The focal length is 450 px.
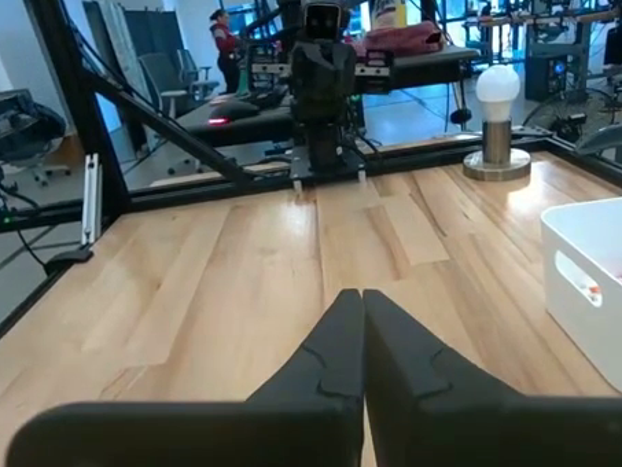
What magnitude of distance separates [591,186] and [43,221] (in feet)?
2.757

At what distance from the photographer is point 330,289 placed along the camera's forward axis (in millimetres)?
441

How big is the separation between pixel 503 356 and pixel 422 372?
11.47 inches

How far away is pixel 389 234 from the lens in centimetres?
53.2

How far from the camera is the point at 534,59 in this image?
392.3cm

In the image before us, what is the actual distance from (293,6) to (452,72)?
1.757ft

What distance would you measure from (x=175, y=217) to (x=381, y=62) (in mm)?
379

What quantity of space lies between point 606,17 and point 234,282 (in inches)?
173.56

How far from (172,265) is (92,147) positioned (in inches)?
11.40

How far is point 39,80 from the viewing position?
4684 millimetres

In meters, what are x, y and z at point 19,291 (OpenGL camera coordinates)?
(-0.351, -0.070, -0.539)

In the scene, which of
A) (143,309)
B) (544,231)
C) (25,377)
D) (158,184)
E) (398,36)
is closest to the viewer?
(544,231)

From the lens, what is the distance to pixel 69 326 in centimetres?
45.2

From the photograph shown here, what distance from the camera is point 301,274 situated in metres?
0.476

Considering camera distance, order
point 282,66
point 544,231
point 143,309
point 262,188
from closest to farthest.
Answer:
point 544,231 → point 143,309 → point 282,66 → point 262,188

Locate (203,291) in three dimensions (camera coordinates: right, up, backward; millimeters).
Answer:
(-113, -62, -474)

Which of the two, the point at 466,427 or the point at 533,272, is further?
the point at 533,272

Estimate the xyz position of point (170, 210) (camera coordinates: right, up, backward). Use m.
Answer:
(-0.226, 0.036, -0.725)

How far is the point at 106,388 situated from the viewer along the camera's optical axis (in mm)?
357

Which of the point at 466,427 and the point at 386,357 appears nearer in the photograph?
the point at 466,427

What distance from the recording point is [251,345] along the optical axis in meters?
0.378

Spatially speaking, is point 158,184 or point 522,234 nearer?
point 522,234

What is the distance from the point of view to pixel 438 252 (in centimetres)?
47.3
